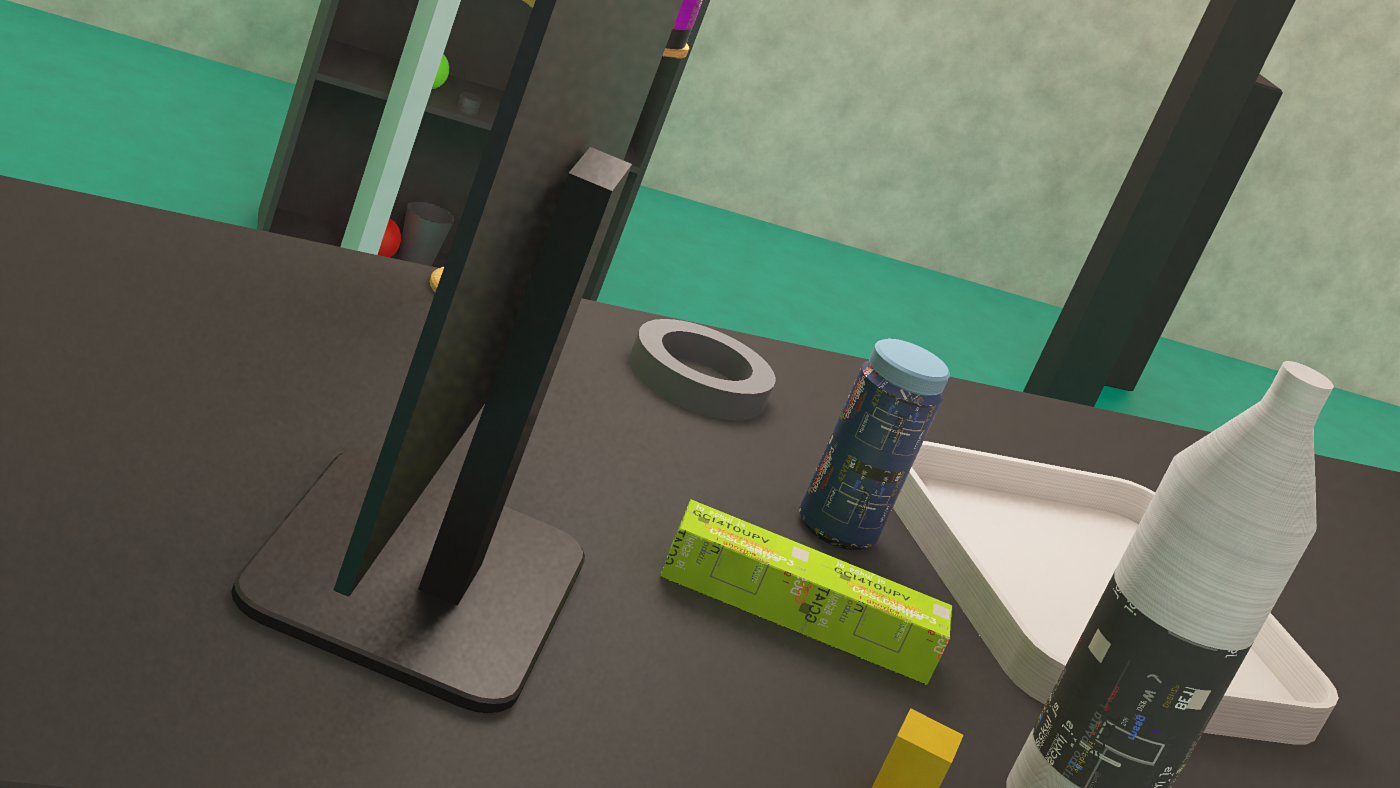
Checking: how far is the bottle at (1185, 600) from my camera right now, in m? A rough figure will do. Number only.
1.2
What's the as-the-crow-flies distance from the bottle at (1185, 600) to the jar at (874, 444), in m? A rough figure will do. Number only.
0.3
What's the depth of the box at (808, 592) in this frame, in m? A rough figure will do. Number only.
1.3
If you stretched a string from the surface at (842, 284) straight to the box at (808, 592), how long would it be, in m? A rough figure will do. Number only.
2.7
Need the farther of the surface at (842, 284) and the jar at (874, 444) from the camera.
surface at (842, 284)
